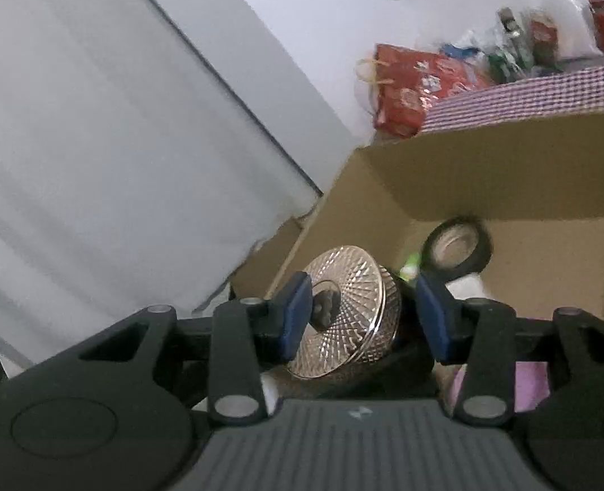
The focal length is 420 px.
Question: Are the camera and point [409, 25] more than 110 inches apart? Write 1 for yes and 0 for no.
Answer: 0

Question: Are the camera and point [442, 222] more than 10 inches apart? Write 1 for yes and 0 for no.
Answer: 1

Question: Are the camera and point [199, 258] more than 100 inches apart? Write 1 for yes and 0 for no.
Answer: 0

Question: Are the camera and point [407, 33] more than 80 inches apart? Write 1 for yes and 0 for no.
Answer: 0

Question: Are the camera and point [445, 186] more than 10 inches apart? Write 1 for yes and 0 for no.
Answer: 1

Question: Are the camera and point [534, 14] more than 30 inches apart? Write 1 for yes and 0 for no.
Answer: 1

